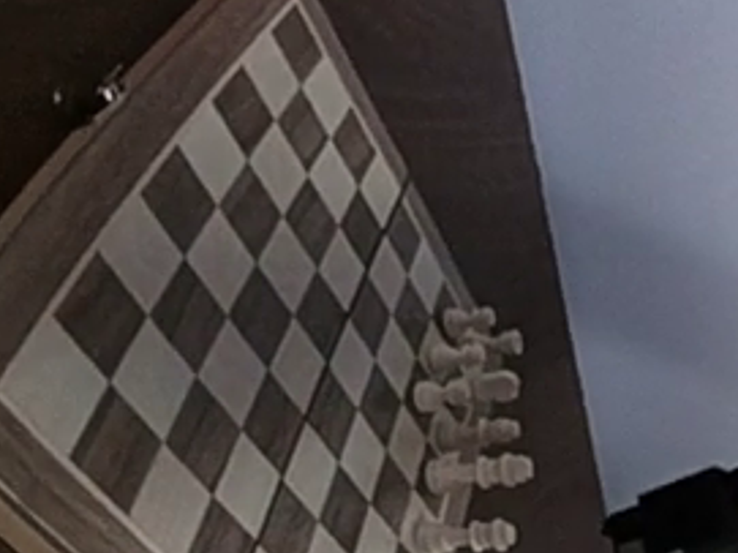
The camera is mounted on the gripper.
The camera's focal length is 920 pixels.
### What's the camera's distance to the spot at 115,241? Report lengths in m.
roughly 0.305 metres

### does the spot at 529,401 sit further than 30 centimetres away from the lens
yes

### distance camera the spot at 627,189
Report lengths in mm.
roughly 788 millimetres

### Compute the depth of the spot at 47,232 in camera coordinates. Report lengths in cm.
roughly 27.9 centimetres

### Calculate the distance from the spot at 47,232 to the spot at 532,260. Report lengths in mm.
roughly 496 millimetres

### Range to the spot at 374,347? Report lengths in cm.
roughly 43.8 centimetres

